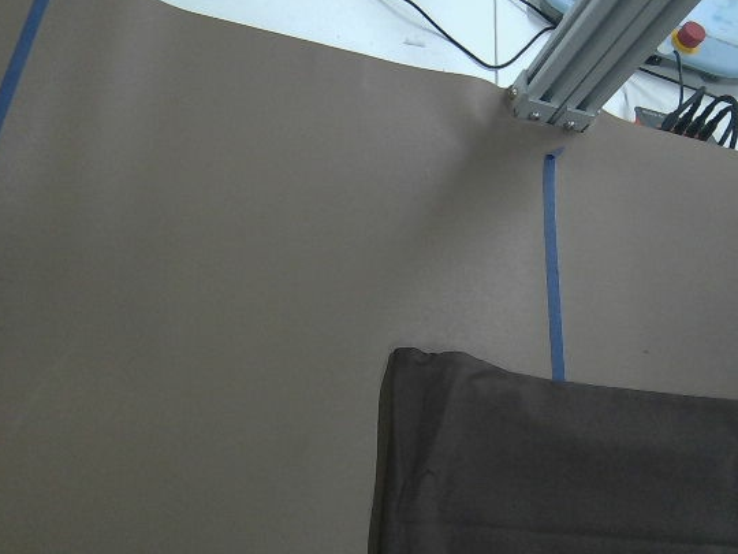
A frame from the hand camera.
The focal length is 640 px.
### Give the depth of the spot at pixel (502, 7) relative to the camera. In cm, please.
74.5 cm

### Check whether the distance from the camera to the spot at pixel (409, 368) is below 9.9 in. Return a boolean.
false

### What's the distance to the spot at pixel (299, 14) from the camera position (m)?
0.657 m

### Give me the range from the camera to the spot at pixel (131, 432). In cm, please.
35.7 cm

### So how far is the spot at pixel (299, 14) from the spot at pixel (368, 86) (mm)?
205 mm

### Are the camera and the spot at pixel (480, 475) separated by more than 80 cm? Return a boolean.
false

